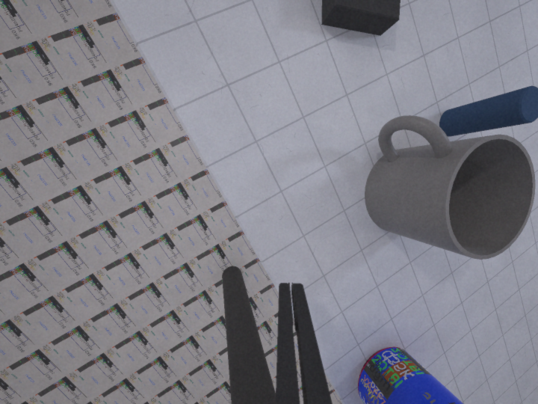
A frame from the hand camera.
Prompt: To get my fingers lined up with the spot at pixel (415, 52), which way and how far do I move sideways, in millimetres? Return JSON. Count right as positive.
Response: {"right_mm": 127}

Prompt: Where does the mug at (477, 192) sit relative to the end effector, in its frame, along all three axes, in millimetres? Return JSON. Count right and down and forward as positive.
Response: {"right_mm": 173, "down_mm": -17, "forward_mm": 93}

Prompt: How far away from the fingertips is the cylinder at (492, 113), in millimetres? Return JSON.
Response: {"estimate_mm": 224}

